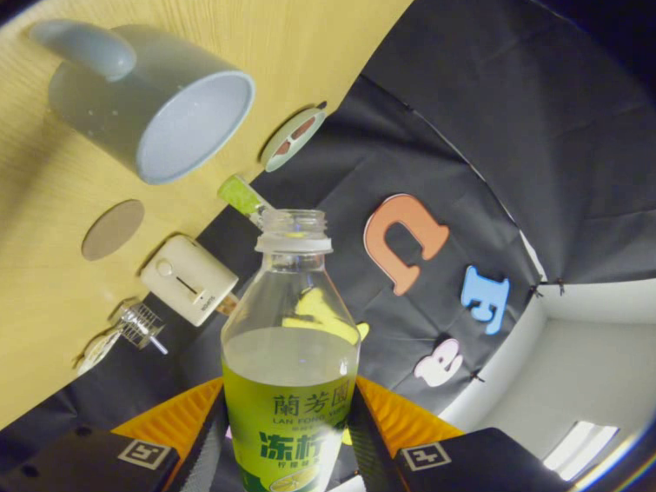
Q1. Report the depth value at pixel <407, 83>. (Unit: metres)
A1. About 0.750 metres from the camera.

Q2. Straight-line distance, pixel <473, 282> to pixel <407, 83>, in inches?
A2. Looks like 34.0 inches.

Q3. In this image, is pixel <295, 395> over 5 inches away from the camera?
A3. no

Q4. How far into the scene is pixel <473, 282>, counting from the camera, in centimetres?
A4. It's 99.6 centimetres away.

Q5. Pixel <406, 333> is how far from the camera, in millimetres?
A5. It's about 924 millimetres away.

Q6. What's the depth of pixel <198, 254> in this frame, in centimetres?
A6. That's 48.4 centimetres.

